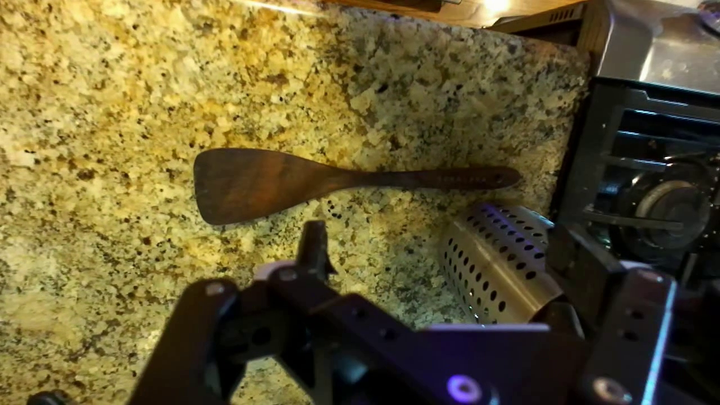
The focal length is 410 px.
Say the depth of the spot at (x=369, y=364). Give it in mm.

82

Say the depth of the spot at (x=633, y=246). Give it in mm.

467

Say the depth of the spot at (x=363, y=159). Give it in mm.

411

